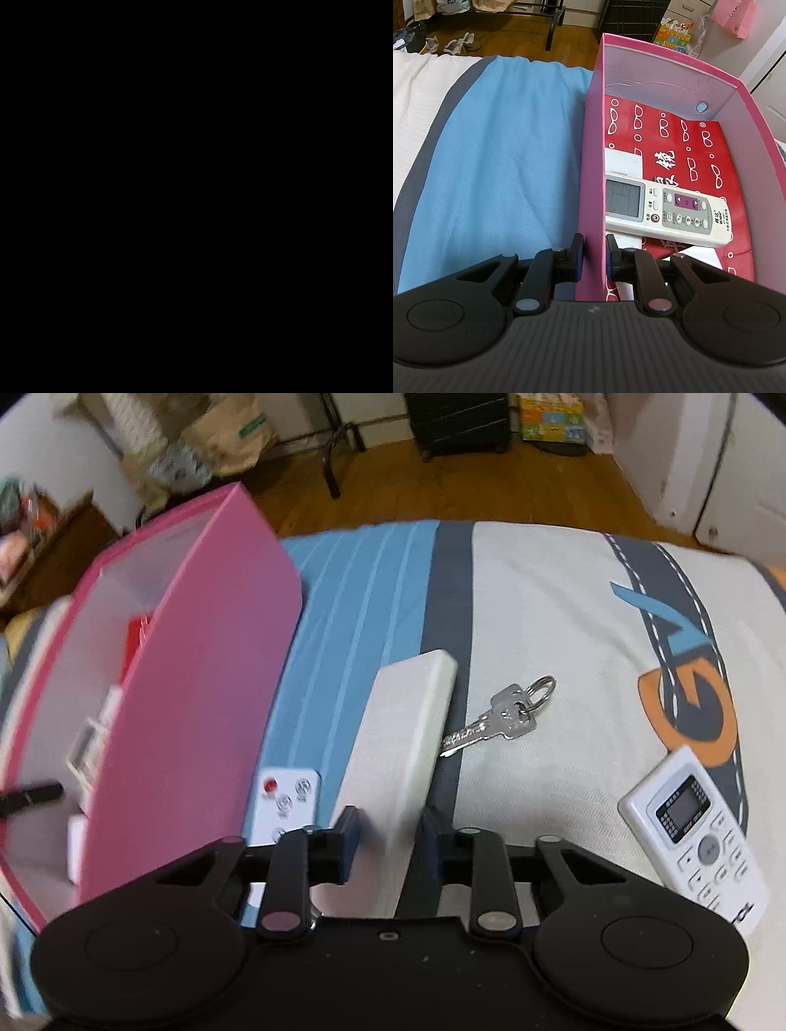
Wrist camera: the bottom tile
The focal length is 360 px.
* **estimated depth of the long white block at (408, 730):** 16cm
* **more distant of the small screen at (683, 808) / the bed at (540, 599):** The bed
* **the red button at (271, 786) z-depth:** 22cm
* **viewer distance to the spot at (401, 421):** 107cm
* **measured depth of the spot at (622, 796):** 16cm
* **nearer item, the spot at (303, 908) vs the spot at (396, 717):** The spot at (303, 908)
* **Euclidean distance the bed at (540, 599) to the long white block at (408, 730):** 15cm
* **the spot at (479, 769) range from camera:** 19cm
